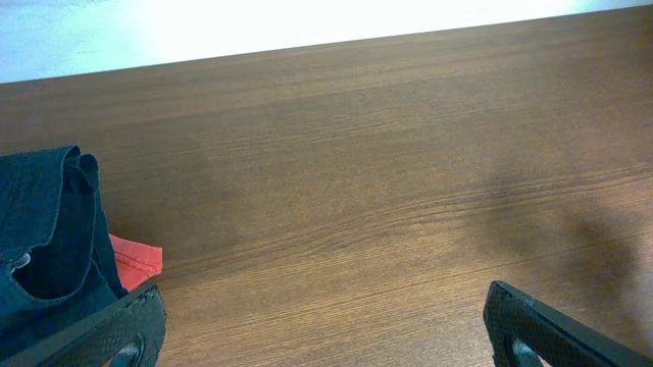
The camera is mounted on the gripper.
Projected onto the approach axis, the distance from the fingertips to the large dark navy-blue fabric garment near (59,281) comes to 115 millimeters.
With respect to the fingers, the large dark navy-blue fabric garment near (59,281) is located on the left.
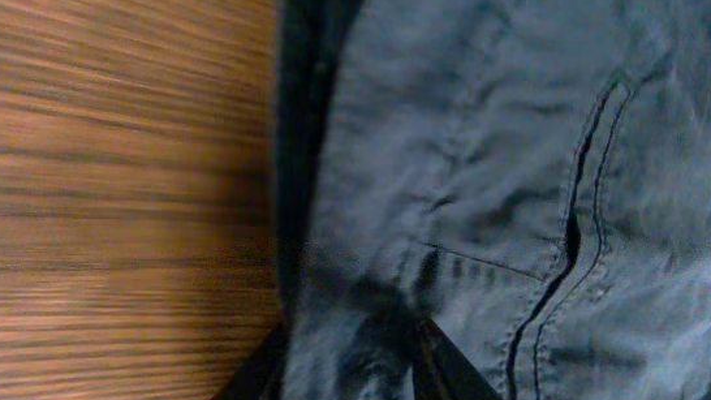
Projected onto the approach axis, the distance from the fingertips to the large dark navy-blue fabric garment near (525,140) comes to 57 millimeters.
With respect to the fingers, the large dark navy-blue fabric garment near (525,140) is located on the right.
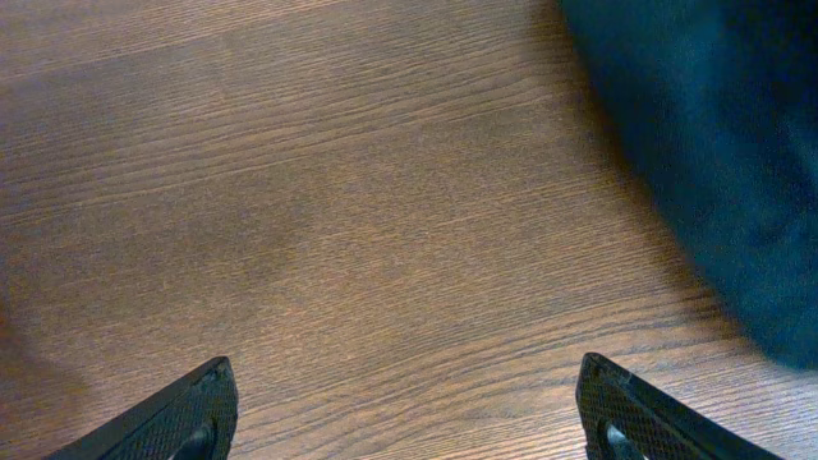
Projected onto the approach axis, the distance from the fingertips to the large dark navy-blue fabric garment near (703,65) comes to 193 millimeters.
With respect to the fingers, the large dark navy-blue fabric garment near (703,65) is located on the right.
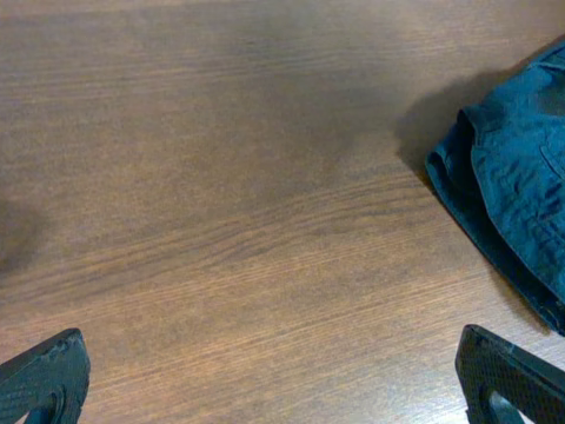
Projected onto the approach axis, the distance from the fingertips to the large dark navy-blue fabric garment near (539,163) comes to 272 millimeters.
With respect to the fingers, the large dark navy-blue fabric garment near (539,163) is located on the right.
